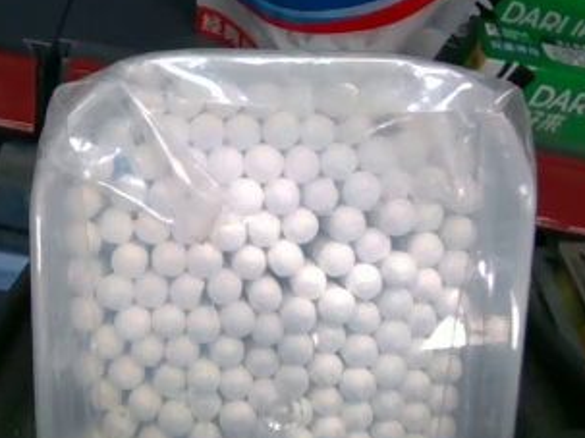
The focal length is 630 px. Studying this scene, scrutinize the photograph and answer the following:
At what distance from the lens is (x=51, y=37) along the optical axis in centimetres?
30.3

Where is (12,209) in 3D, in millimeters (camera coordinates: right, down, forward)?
(-318, -11, 684)

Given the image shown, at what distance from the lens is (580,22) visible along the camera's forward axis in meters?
0.372

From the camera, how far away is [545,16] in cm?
36.3

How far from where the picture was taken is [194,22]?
334 millimetres

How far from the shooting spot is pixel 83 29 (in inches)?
12.23

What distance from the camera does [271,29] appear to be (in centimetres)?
29.4

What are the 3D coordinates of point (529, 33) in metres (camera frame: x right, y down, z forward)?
(0.122, -0.096, 0.358)

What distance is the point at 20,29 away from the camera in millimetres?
300

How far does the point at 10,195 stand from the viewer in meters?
0.695

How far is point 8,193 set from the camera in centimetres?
69.7

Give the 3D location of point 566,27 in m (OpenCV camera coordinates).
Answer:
(0.145, -0.102, 0.371)
